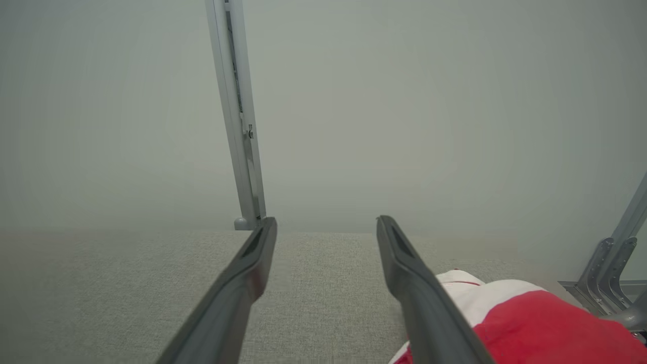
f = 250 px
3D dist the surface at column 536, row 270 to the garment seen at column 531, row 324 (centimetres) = 23.9
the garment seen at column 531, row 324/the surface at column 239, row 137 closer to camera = garment seen at column 531, row 324
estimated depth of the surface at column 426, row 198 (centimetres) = 65.7
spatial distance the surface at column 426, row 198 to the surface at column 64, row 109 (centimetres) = 99.2
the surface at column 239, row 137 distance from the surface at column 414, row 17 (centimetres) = 47.3
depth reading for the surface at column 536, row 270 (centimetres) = 35.1
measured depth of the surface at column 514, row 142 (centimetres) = 57.4
